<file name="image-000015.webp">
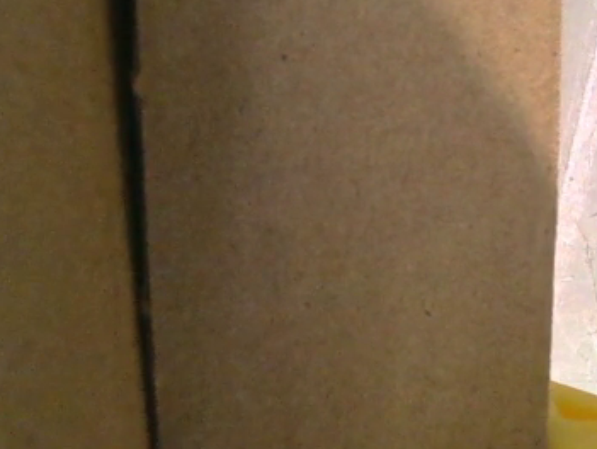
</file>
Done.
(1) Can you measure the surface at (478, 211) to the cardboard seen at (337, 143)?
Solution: 1.5 cm
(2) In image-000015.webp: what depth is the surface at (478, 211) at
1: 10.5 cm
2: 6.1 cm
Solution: 2: 6.1 cm
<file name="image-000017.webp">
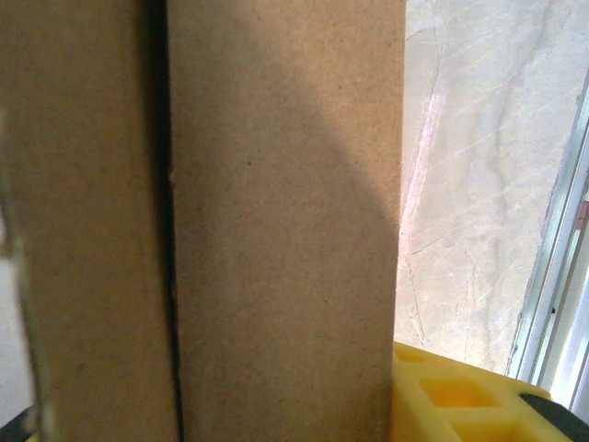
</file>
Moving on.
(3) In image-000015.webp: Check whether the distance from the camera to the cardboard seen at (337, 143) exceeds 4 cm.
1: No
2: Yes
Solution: 2: Yes
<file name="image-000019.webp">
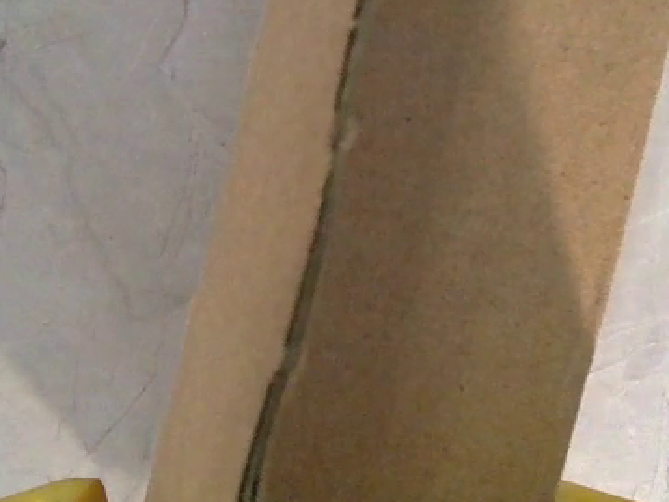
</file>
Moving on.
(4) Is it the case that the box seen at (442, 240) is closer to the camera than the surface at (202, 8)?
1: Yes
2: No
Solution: 1: Yes
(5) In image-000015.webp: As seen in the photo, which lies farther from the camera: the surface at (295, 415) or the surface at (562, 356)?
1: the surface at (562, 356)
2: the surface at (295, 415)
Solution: 1: the surface at (562, 356)
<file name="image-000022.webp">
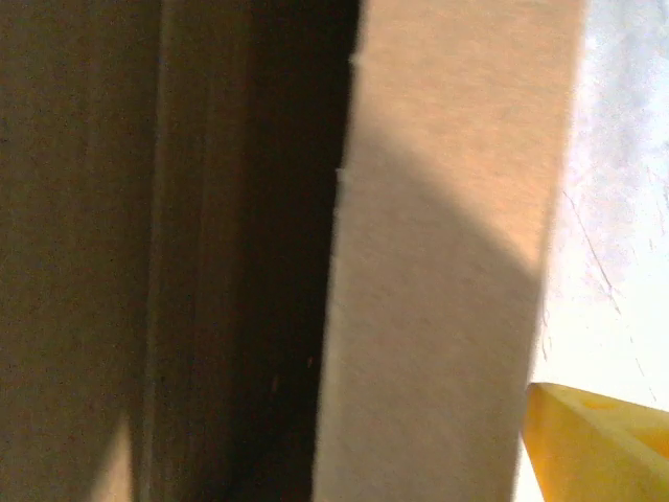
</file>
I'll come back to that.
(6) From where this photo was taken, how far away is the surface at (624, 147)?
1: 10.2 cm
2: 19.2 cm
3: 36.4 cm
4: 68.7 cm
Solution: 2: 19.2 cm
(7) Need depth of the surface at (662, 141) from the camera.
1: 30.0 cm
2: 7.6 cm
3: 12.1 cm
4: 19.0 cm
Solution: 4: 19.0 cm
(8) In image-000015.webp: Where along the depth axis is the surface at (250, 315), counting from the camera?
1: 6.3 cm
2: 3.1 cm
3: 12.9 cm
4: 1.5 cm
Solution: 1: 6.3 cm
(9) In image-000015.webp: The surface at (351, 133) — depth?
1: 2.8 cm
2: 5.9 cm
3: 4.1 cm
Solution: 2: 5.9 cm
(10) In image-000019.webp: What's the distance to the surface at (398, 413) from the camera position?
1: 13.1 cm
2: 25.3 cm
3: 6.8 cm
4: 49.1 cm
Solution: 3: 6.8 cm
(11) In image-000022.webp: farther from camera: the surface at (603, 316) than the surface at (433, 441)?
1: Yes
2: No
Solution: 1: Yes
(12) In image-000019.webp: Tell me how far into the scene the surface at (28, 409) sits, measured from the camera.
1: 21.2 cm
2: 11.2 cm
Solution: 1: 21.2 cm
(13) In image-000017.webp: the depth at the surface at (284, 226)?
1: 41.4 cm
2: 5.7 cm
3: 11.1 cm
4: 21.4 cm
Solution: 2: 5.7 cm
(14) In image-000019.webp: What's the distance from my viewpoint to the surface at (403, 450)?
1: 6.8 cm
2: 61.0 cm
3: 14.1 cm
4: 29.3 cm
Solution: 1: 6.8 cm
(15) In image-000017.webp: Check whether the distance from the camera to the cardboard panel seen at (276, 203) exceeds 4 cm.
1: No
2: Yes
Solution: 2: Yes
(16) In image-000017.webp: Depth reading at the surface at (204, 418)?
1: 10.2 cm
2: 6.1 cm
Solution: 2: 6.1 cm
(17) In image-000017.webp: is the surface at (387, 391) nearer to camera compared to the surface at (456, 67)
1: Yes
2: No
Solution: 1: Yes
